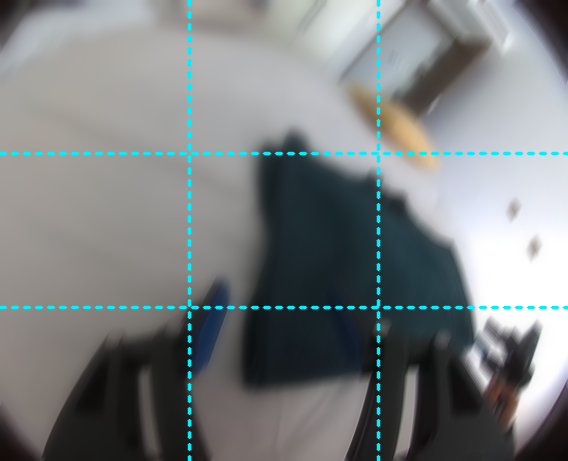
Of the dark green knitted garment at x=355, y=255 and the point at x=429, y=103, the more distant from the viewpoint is the point at x=429, y=103.
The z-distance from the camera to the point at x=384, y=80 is 287.7 centimetres.
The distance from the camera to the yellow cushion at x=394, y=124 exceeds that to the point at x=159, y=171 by 47.3 centimetres.
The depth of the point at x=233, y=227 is 17.3 centimetres.
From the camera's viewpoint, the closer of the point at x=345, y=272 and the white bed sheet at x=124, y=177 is the white bed sheet at x=124, y=177.
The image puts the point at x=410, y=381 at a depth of 18.4 centimetres.
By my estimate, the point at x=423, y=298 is 23.9 centimetres from the camera.
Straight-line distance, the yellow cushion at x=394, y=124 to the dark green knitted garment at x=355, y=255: 67.6 centimetres.
